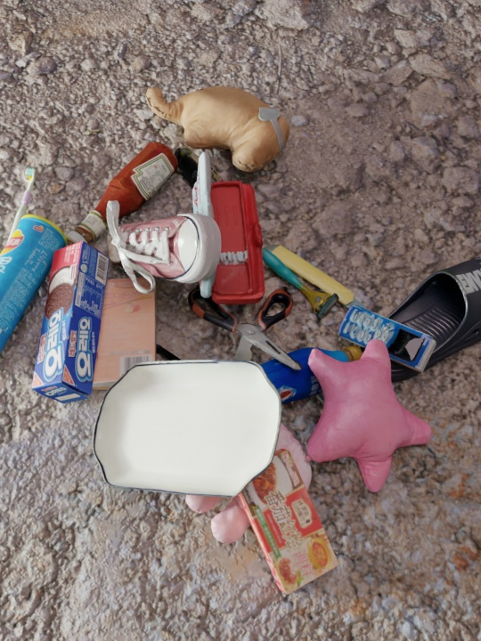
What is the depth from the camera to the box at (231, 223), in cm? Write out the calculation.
Opposite edges: (207, 150), (221, 304)
Actual span across the view ≈ 21.2 cm
Span in pixels = √((221 - 207)² + (304 - 150)²) = 155 px
Focal length ≈ 820 px
Depth = focal length · actual span / span in pixels = 820 · 21.2 / 155 = 112.2 cm
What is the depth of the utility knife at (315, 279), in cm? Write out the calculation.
Opposite edges: (272, 247), (357, 304)
Actual span across the view ≈ 14.6 cm
Span in pixels = √((357 - 272)² + (304 - 247)²) = 102 px
Depth = focal length · actual span / span in pixels = 820 · 14.6 / 102 = 117.4 cm
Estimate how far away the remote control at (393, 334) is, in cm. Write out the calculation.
Opposite edges: (343, 318), (430, 356)
Actual span across the view ≈ 12.7 cm
Span in pixels = √((430 - 343)² + (356 - 318)²) = 95 px
Depth = focal length · actual span / span in pixels = 820 · 12.7 / 95 = 109.6 cm
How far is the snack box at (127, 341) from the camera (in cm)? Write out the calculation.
Opposite edges: (122, 278), (107, 389)
Actual span across the view ≈ 15.1 cm
Span in pixels = √((122 - 107)² + (389 - 278)²) = 112 px
Depth = focal length · actual span / span in pixels = 820 · 15.1 / 112 = 110.6 cm
